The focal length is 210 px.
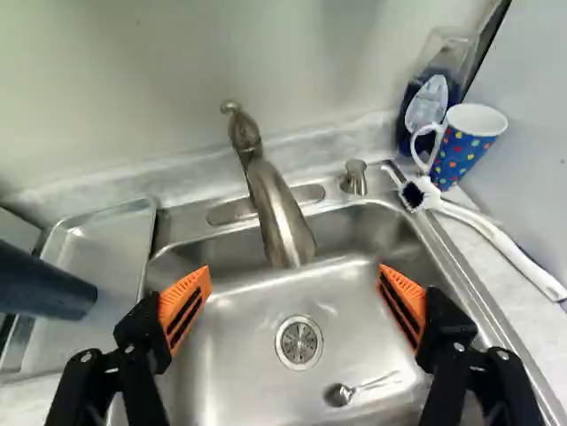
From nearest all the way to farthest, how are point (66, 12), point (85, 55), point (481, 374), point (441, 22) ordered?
point (481, 374) < point (66, 12) < point (85, 55) < point (441, 22)

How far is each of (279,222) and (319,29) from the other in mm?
335

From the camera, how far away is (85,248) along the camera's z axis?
0.44 m

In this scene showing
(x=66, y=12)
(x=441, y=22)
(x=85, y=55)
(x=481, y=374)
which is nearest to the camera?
(x=481, y=374)

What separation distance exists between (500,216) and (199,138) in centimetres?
59.7

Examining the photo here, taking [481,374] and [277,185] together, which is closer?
[481,374]

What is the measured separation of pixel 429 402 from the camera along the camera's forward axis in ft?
0.27

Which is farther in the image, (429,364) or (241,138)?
(241,138)

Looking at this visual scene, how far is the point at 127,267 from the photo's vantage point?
0.40m

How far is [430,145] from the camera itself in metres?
0.45

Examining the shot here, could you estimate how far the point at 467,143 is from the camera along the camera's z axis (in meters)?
0.34

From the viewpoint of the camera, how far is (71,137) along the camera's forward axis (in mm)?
373

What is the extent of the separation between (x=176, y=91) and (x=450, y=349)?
18.37 inches

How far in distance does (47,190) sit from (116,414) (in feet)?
1.45

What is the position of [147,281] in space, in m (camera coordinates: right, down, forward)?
(-0.257, 0.106, 0.377)

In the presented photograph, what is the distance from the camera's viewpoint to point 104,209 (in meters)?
0.47

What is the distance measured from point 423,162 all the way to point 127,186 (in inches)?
24.55

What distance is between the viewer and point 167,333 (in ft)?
0.41

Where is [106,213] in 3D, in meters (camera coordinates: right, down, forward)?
(-0.417, -0.020, 0.474)

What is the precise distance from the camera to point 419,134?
1.305 ft

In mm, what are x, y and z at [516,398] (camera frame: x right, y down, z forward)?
(90, 71, 80)

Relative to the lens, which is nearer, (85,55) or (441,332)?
(441,332)

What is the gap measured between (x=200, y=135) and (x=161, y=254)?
0.25 m
